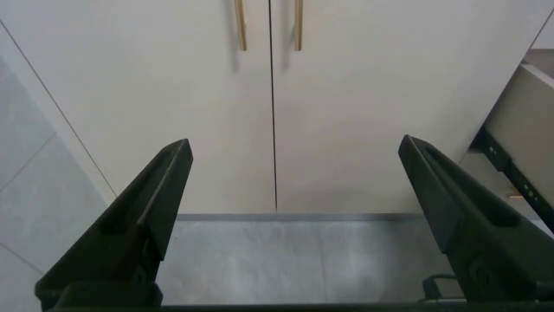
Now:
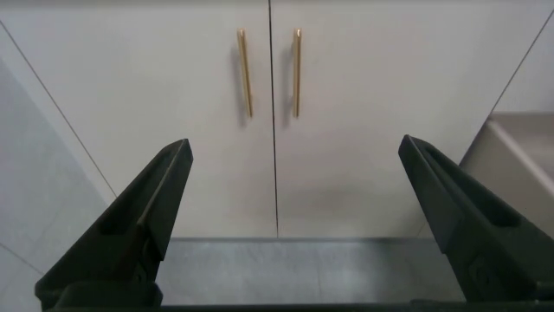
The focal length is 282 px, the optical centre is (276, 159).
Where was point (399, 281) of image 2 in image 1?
[410, 262]
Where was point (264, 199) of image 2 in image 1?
[261, 165]
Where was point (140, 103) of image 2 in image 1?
[115, 36]
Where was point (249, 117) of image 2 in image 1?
[244, 56]
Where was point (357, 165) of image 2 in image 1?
[367, 121]
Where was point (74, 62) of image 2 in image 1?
out of view
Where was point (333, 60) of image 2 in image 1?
out of view
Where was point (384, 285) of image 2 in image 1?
[394, 267]
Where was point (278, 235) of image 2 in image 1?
[277, 210]
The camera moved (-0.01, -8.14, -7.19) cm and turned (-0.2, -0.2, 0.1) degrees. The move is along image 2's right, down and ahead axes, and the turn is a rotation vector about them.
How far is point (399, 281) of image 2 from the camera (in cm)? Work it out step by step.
Same point in image 1: (410, 262)
Lens distortion: small
Corrected for the turn = (410, 262) rotated by (0.2, 0.2, -0.1) degrees = (411, 261)
Disparity in y = 261 − 281 = -20 px
Pixels from centre = 261 − 159 = 102 px
Depth = (focal length × move down − pixels from centre × move ahead) / disparity = (282 × (-8.14) − 102 × (-7.19)) / (-20) = (-2295.48 − (-733.38)) / (-20) = -1562.1 / (-20) = 78.1 cm
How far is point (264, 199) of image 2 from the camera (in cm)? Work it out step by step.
Same point in image 1: (261, 165)
Lens distortion: small
Corrected for the turn = (261, 165) rotated by (0.2, 0.2, -0.1) degrees = (262, 164)
Disparity in y = 164 − 199 = -35 px
Pixels from centre = 164 − 159 = 5 px
Depth = (focal length × move down − pixels from centre × move ahead) / disparity = (282 × (-8.14) − 5 × (-7.19)) / (-35) = (-2295.48 − (-35.95)) / (-35) = -2259.53 / (-35) = 64.6 cm
